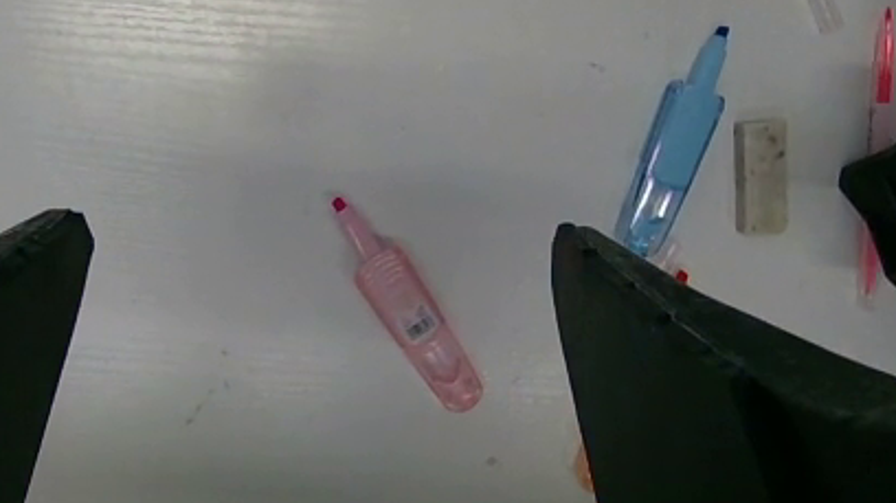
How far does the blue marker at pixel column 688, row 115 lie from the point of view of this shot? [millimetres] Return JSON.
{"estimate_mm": 394}

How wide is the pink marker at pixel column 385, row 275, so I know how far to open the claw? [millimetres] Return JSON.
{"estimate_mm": 24}

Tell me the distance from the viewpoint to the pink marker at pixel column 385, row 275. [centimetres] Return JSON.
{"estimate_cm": 39.2}

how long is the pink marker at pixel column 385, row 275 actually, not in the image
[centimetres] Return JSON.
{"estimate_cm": 11.8}

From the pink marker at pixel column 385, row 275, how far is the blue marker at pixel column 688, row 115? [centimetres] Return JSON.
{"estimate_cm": 15.7}

